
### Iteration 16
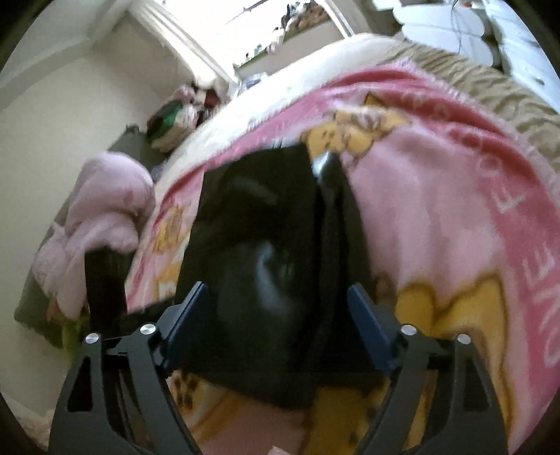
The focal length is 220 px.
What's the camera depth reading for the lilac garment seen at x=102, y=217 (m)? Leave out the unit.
0.710
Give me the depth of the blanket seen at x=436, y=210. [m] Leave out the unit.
0.169
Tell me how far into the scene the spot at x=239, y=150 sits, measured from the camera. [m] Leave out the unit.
0.611

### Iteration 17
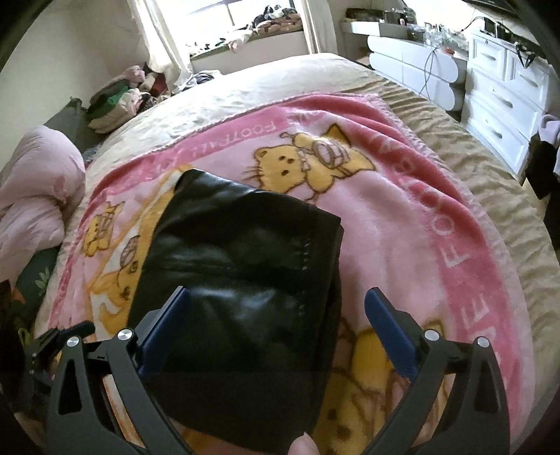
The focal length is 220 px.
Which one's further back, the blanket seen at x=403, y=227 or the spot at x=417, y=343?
blanket seen at x=403, y=227
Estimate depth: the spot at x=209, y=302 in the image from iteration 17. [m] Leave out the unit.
0.161
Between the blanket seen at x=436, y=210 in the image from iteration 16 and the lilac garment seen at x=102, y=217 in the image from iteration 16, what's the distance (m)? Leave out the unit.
1.081
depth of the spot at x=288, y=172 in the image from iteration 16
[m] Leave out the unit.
0.217
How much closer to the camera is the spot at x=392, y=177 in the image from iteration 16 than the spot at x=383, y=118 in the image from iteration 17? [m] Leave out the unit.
0.152
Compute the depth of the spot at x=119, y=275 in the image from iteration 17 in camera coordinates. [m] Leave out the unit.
0.321
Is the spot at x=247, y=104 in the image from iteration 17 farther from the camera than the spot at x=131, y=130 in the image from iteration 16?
No.
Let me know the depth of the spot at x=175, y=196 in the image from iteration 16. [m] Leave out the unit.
0.753
